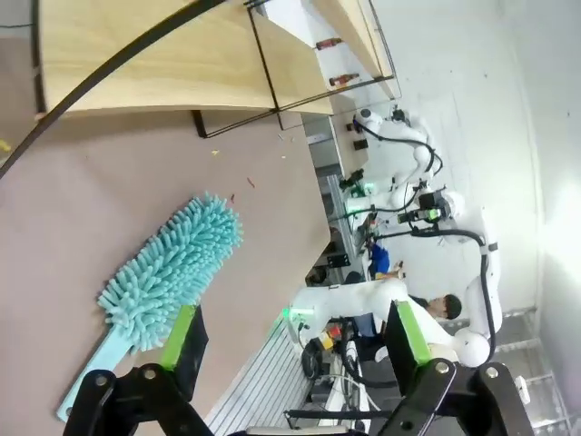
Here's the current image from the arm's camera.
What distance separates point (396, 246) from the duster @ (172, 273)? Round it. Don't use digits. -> twelve feet
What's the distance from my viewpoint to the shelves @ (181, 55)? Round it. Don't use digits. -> one foot
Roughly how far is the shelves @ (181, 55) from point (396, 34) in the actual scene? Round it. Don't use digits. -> eleven feet
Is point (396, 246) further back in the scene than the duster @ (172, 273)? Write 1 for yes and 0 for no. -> 1
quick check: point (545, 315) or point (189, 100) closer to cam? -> point (189, 100)
